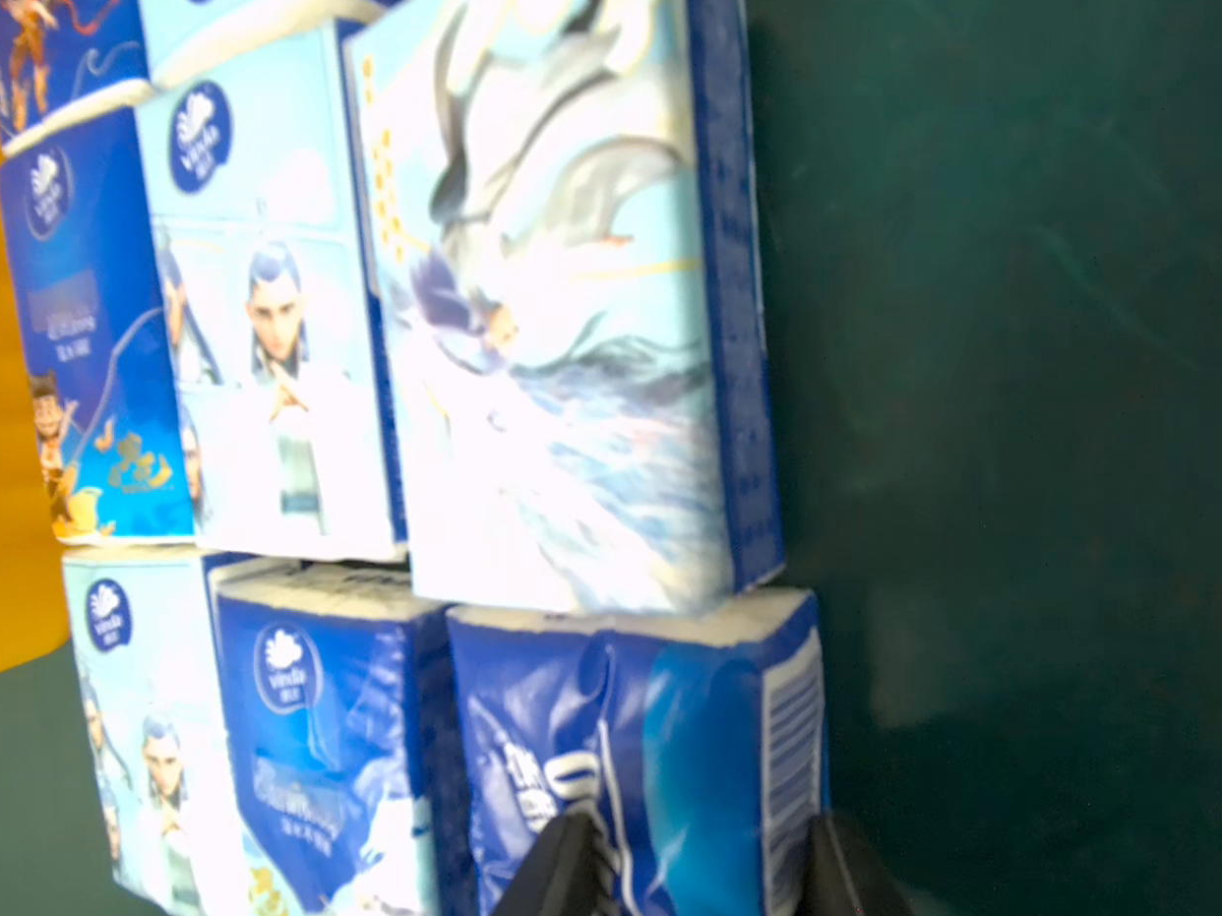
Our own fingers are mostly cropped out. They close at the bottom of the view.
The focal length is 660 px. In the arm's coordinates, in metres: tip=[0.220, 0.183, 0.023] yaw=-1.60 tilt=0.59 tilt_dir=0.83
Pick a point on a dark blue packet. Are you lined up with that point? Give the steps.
Dark blue packet: pixel (700, 775)
Spot straight below the gripper: (675, 867)
Error right in the picture ≈ 0.009 m
Error up in the picture ≈ 0.021 m
Picture right, in the arm's axes = (cos(yaw), sin(yaw)) = (cos(-1.60), sin(-1.60)) = (-0.029, -1.000)
Picture up, in the arm's axes = (-sin(yaw), cos(yaw)) = (1.000, -0.029)
Move = error right × picture right + error up × picture up = 0.009 × (-0.029, -1.000) + 0.021 × (1.000, -0.029) = (0.021, -0.010) m
Goal = tip + move = (0.220, 0.183) + (0.021, -0.010) = (0.241, 0.173) m
Length of the move = √(0.021² + (-0.010)²) = 0.023 m
Lined up (within 0.02 m)? 0.023 ≥ 0.02, so no
